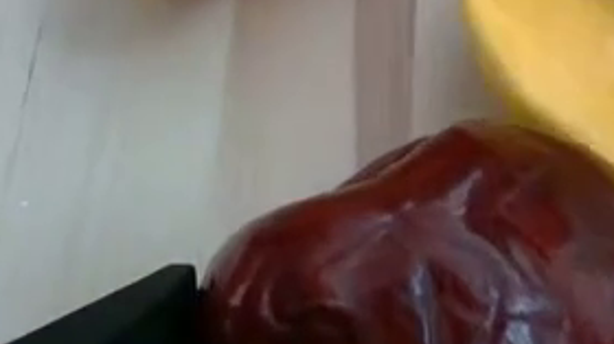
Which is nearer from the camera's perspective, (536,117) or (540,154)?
(540,154)

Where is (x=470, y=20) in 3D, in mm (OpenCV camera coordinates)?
(29, -26, 121)

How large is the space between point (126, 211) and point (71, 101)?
0.029 m

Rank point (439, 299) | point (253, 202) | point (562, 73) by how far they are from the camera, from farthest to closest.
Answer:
point (253, 202) > point (562, 73) > point (439, 299)

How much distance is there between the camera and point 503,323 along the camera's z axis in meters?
0.081

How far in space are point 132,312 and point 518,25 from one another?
7.6 cm

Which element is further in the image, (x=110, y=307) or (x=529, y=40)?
(x=529, y=40)

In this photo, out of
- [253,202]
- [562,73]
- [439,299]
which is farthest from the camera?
[253,202]

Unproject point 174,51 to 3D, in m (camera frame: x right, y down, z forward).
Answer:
(-0.029, -0.027, 0.163)

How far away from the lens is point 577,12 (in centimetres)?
11.5

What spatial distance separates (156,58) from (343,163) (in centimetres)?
4.9

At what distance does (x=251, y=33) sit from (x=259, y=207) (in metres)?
0.039

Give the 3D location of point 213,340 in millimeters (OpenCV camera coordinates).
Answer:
(-12, 22, 95)

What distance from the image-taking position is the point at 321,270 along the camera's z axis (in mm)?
87

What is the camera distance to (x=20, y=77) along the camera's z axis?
0.167 metres

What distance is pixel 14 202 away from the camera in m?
0.160

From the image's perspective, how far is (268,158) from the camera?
0.504 feet

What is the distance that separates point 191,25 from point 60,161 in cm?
4.1

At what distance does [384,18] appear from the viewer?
15.7 centimetres

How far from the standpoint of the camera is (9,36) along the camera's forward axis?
16.9cm

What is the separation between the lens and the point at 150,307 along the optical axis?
91 millimetres

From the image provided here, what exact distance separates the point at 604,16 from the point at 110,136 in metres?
0.104

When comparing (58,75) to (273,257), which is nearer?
(273,257)
